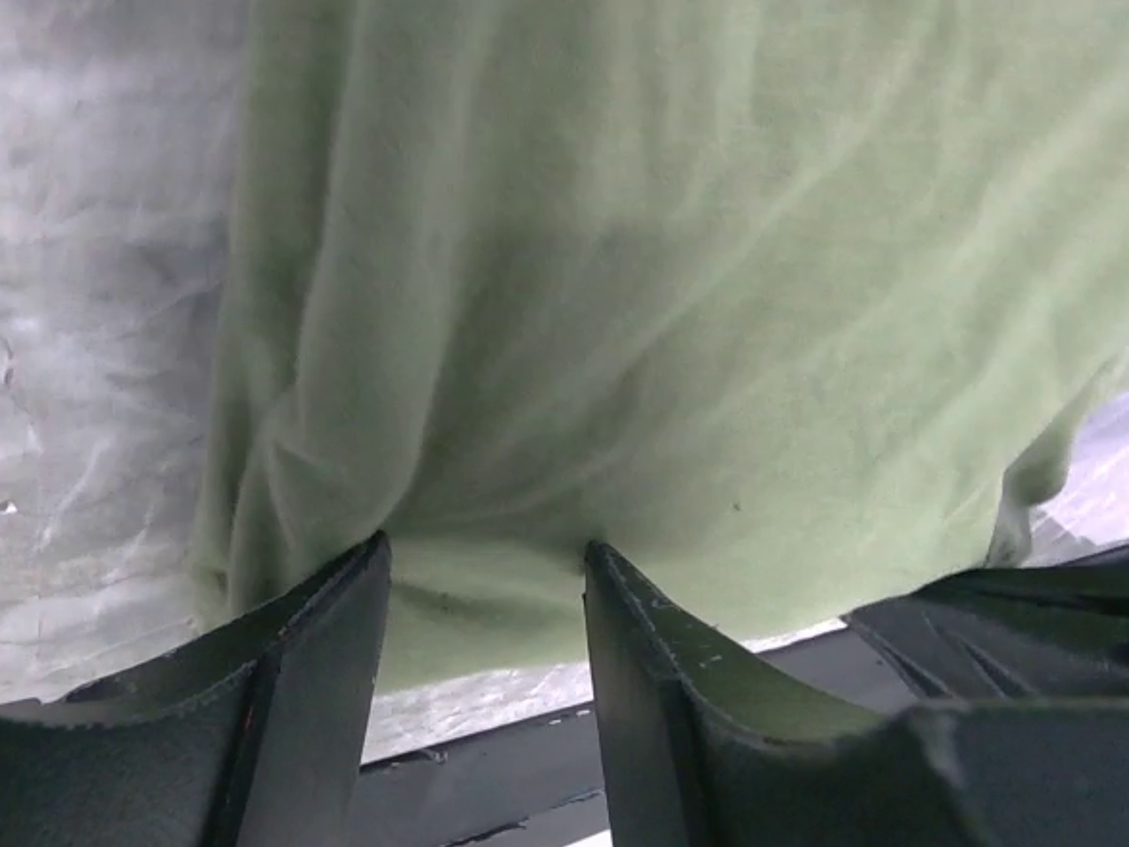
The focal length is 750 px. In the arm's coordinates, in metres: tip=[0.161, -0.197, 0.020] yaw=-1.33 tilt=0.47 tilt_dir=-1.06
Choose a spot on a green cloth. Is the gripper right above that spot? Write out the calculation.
Green cloth: at (726, 289)
Spot straight below the gripper: (482, 555)
Error right in the picture ≈ 0.037 m
Error up in the picture ≈ 0.056 m
Picture right, in the arm's axes = (cos(yaw), sin(yaw)) = (cos(-1.33), sin(-1.33)) = (0.238, -0.971)
Picture up, in the arm's axes = (-sin(yaw), cos(yaw)) = (0.971, 0.238)
Move = error right × picture right + error up × picture up = 0.037 × (0.238, -0.971) + 0.056 × (0.971, 0.238) = (0.063, -0.023) m
Target = tip + move = (0.161, -0.197) + (0.063, -0.023) = (0.224, -0.220) m
Length of the move = √(0.063² + (-0.023)²) = 0.067 m
Lined up (within 0.02 m)? 0.067 ≥ 0.02, so no
